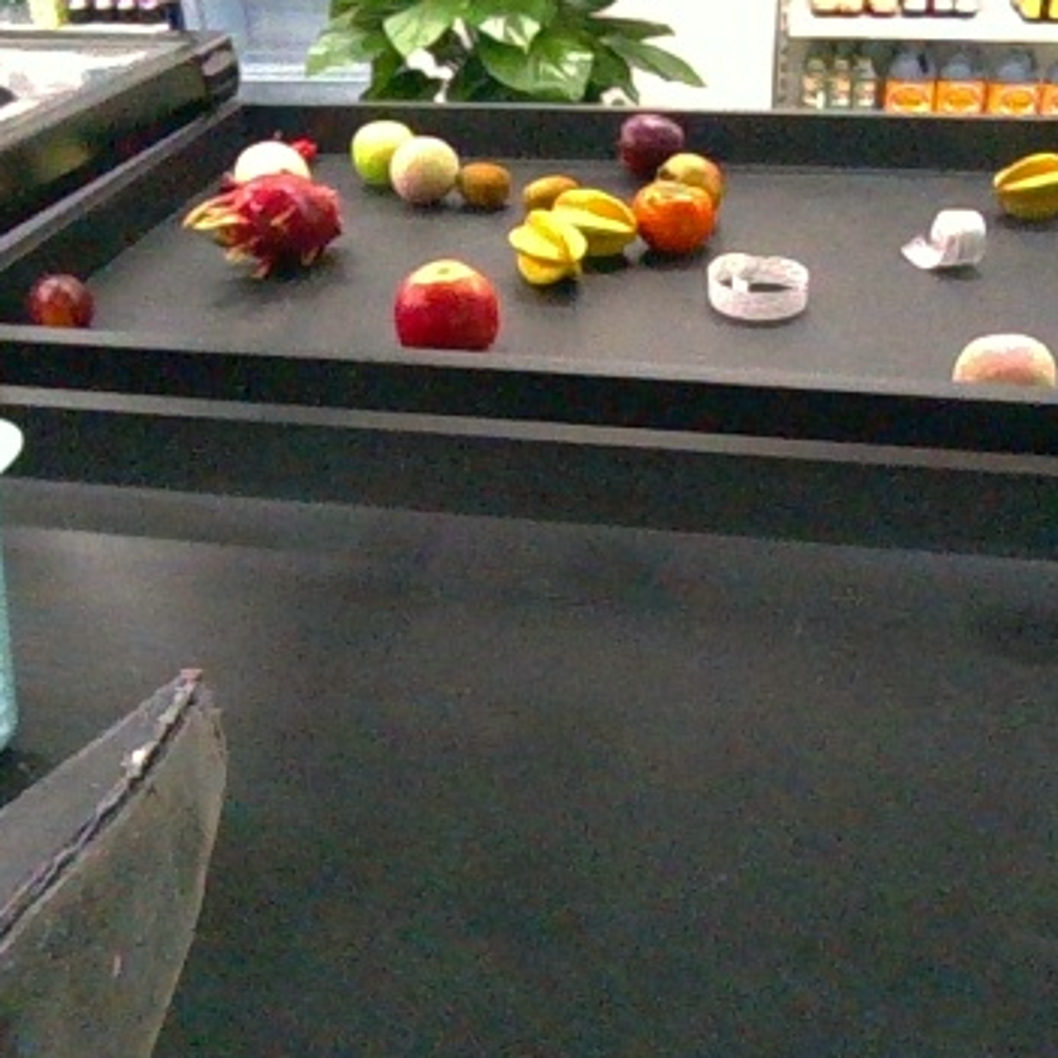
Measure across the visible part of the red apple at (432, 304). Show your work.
True size ≈ 9.1 cm
Edge pixels: (396, 304), (498, 304)
Size in pixels = 498 - 396 = 102 px
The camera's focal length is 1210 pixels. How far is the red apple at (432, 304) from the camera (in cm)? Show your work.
Depth = focal length × true size / size in pixels = 1210 × 9.1 / 102 = 108.0 cm
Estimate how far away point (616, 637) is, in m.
0.755
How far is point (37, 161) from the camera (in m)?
1.227
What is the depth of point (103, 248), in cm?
127.9
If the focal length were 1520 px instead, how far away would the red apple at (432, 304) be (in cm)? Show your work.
Depth = focal length × true size / size in pixels = 1520 × 9.1 / 102 = 135.6 cm
